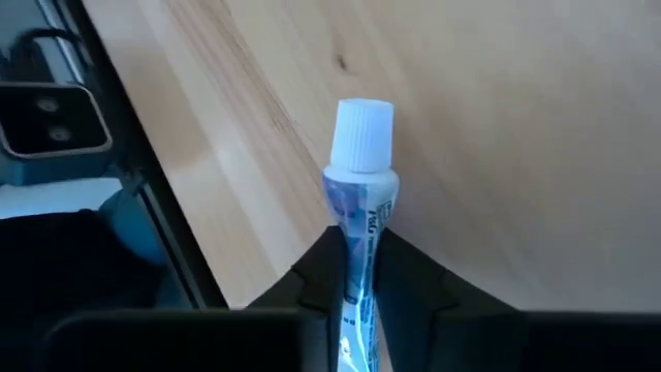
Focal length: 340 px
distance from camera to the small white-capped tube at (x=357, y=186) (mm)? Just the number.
87
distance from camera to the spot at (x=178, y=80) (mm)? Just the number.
161
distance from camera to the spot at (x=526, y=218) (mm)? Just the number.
87
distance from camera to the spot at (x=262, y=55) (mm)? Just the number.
129
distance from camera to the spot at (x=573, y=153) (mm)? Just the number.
79
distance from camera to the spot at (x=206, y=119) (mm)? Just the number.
154
